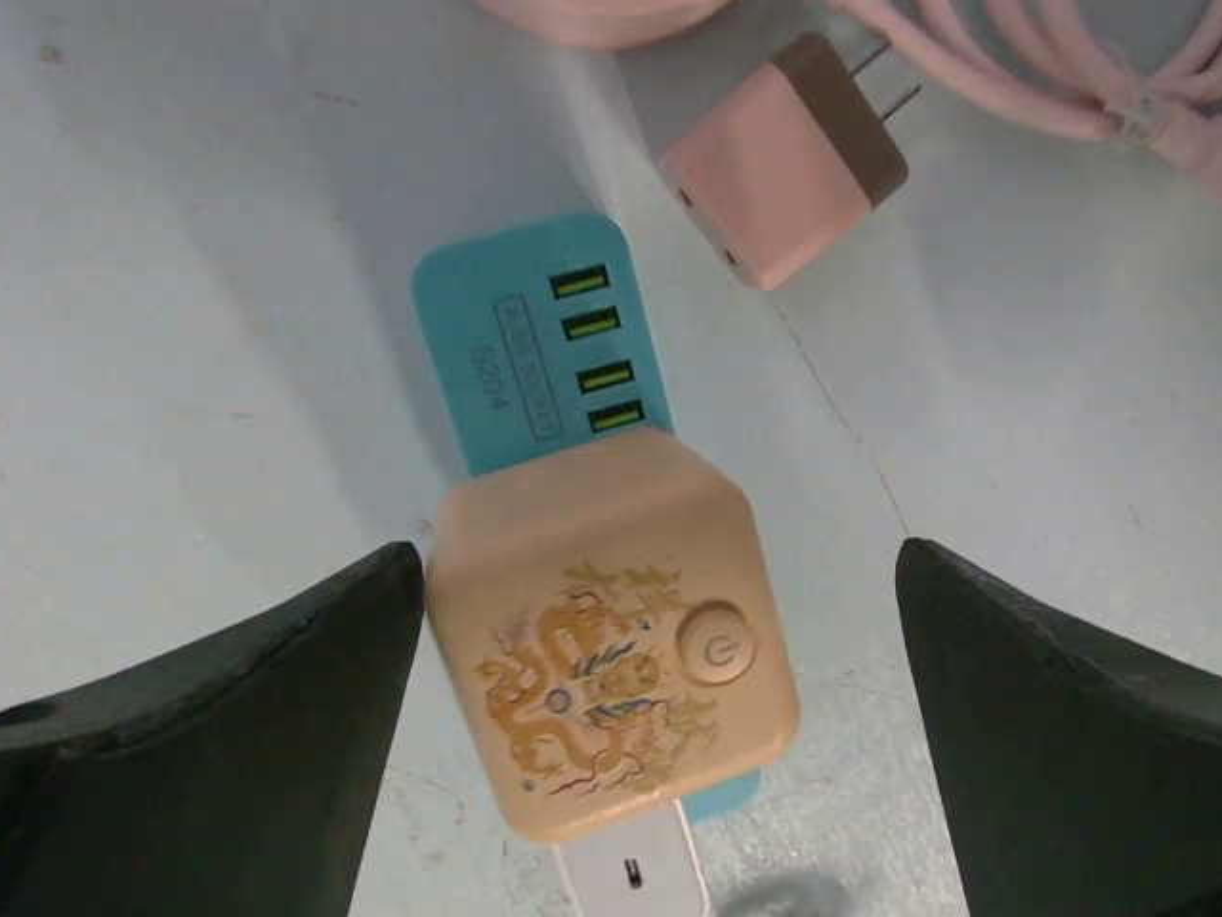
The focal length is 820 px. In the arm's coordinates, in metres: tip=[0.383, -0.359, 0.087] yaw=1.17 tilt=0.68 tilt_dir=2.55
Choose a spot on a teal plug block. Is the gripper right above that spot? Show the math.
Teal plug block: at (527, 304)
Going straight down, the gripper lands at: (658, 557)
Error right in the image ~ -0.022 m
Error up in the image ~ 0.044 m
Image right, in the arm's axes = (cos(yaw), sin(yaw)) = (cos(1.17), sin(1.17)) = (0.390, 0.921)
Image up, in the arm's axes = (-sin(yaw), cos(yaw)) = (-0.921, 0.390)
Move = error right * image right + error up * image up = -0.022 * (0.390, 0.921) + 0.044 * (-0.921, 0.390) = (-0.049, -0.003) m
Goal = tip + move = (0.383, -0.359) + (-0.049, -0.003) = (0.334, -0.362) m
Length of the move = sqrt((-0.049)**2 + (-0.003)**2) = 0.049 m
Lined up (within 0.02 m)? 0.049 >= 0.02, so no
